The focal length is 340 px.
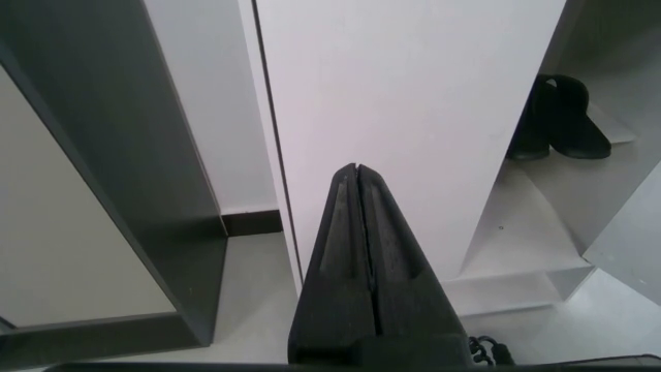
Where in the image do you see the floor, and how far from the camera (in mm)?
(258, 284), 710 mm

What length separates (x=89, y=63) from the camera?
1.117ft

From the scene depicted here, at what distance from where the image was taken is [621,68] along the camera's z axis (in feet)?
1.531

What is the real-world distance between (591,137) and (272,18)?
423 mm

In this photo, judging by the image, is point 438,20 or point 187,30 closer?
point 438,20

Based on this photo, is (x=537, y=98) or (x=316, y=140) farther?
(x=537, y=98)

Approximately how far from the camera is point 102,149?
1.152ft

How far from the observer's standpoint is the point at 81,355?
59.7 centimetres

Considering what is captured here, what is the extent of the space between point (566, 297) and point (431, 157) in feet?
1.497

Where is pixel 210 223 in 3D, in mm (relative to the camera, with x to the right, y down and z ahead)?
(-232, 62, 677)

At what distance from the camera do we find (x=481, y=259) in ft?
1.853

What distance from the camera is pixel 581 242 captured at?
1.814 ft

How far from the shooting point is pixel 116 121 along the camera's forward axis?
0.379 meters

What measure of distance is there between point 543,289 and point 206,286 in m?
0.617

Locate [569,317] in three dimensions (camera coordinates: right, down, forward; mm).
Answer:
(451, 232, 629)

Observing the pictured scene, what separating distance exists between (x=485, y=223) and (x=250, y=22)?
0.529m

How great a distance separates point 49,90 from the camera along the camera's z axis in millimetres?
284

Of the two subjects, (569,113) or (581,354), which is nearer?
(569,113)
